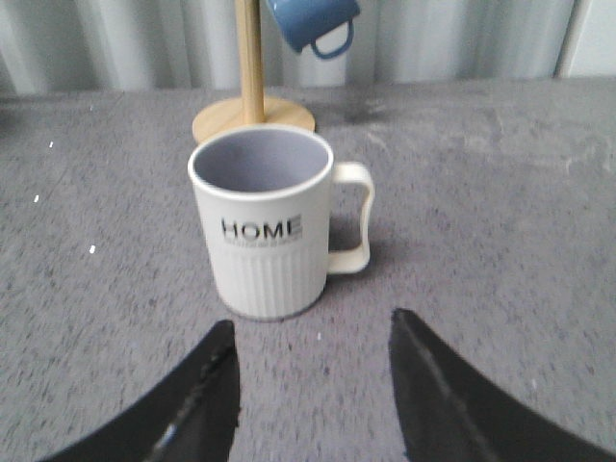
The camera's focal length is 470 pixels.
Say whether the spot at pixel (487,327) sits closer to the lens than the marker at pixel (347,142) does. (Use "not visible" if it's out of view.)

not visible

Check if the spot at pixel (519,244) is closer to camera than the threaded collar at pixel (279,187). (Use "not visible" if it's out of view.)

not visible

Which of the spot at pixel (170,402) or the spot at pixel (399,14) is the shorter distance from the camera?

the spot at pixel (170,402)

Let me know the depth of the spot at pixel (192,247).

354 mm

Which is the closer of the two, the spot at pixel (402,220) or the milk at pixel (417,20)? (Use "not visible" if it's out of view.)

not visible

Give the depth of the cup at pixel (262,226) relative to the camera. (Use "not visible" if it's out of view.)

246 mm

